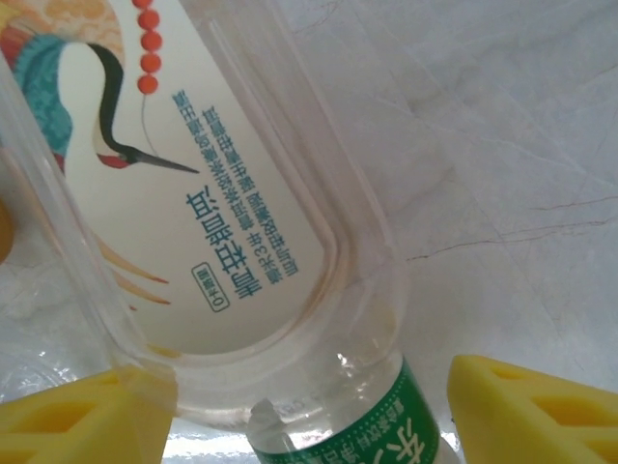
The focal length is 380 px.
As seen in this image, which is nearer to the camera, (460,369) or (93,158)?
(93,158)

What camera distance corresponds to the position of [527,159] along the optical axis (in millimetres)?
109

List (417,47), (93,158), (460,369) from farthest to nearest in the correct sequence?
(417,47) > (460,369) > (93,158)

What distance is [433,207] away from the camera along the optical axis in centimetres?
11.2

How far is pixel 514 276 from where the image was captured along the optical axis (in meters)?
0.112

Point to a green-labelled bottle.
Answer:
(372, 436)

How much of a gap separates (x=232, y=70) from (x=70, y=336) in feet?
0.332

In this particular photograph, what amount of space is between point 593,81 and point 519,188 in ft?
0.115

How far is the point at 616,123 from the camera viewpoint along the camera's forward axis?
4.19 inches

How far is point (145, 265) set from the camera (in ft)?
0.189

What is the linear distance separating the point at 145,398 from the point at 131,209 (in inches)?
1.74

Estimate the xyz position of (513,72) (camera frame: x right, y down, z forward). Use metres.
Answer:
(0.060, -0.046, 0.107)

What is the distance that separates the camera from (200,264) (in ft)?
0.187

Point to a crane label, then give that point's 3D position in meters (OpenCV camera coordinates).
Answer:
(194,193), at (-0.016, -0.006, 0.056)

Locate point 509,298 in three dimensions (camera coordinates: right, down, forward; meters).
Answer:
(0.061, 0.019, 0.113)

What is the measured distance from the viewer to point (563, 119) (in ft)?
0.352

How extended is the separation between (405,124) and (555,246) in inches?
2.24

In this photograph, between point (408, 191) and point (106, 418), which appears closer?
point (106, 418)

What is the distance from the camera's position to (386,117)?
11.1 centimetres
